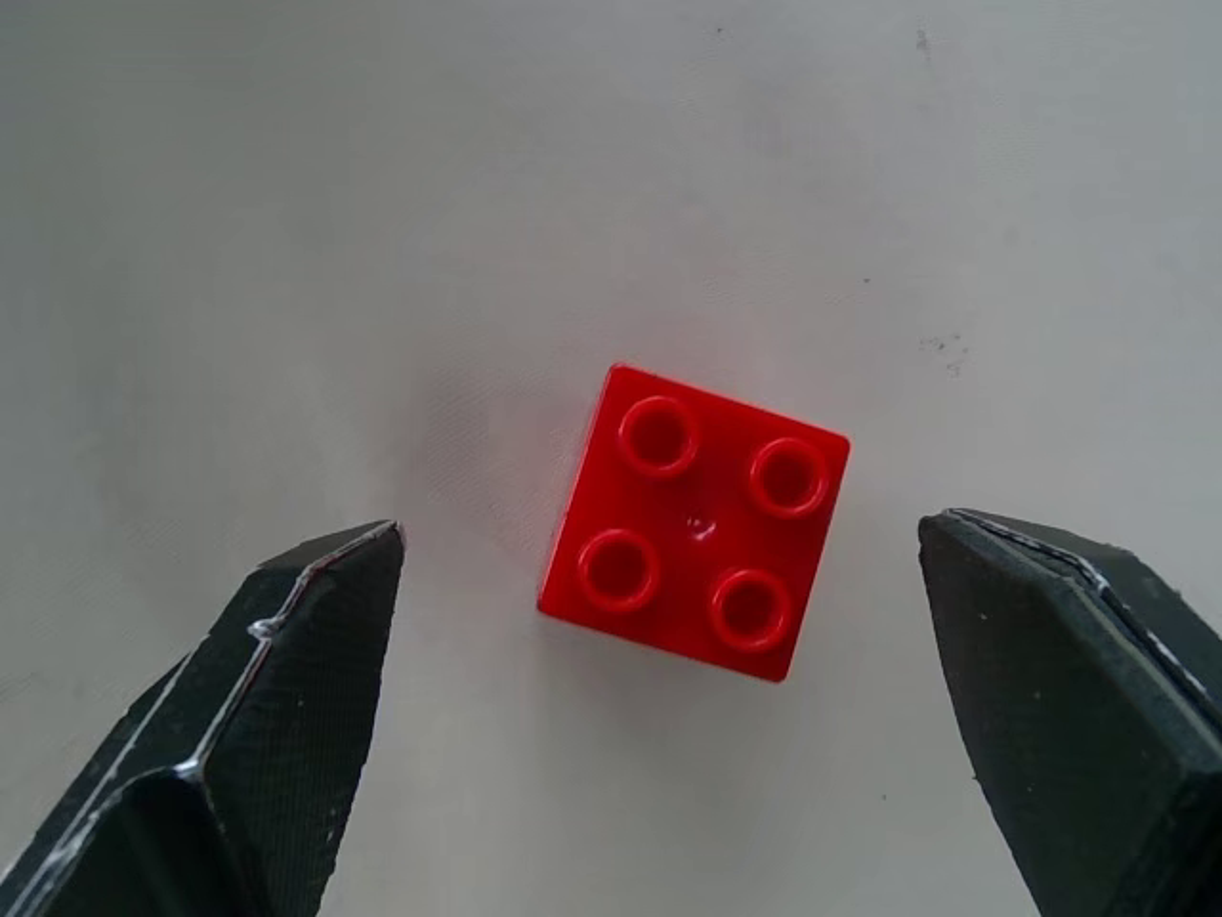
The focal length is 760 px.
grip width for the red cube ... 34 millimetres
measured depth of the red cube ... 99 millimetres
